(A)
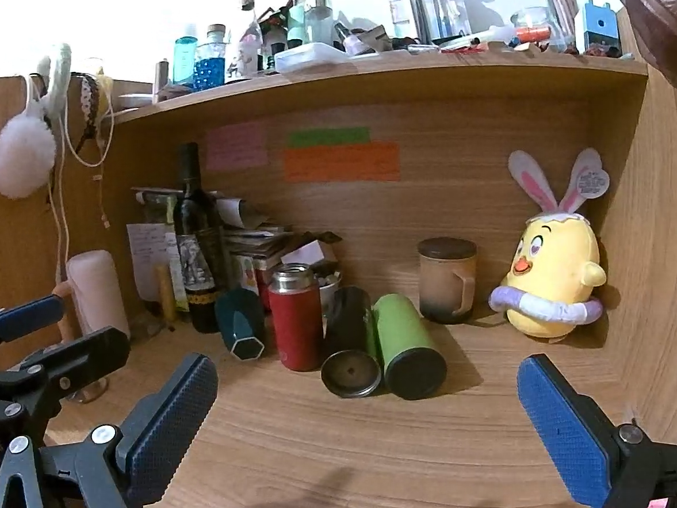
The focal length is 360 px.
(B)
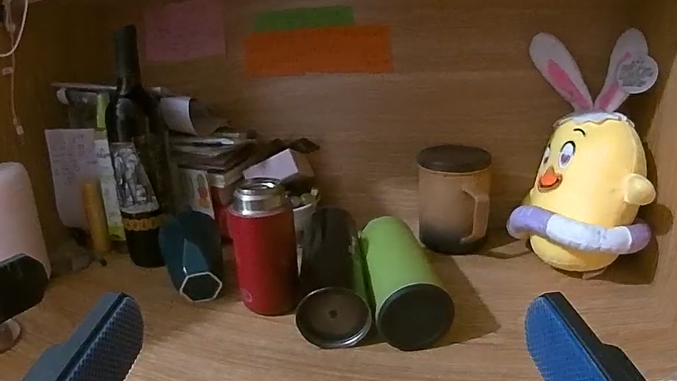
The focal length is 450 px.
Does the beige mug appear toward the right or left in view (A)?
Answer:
right
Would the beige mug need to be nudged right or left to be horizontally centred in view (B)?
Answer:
left
